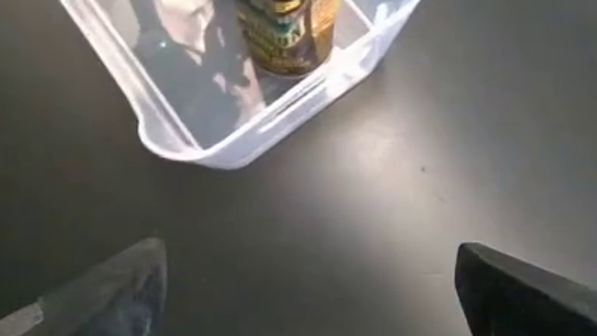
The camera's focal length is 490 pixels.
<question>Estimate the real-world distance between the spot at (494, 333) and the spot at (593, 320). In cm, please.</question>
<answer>Straight line: 2.4 centimeters.</answer>
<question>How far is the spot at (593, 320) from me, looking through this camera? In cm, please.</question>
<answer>Around 7.1 centimeters.</answer>
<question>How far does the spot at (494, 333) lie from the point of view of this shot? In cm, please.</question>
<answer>About 9.3 centimeters.</answer>
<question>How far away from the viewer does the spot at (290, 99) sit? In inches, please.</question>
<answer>8.1 inches or so.</answer>
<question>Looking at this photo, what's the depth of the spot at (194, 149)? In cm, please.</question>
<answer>Depth: 26.9 centimeters.</answer>
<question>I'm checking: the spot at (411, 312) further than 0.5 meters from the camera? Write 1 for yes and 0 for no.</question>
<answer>0</answer>
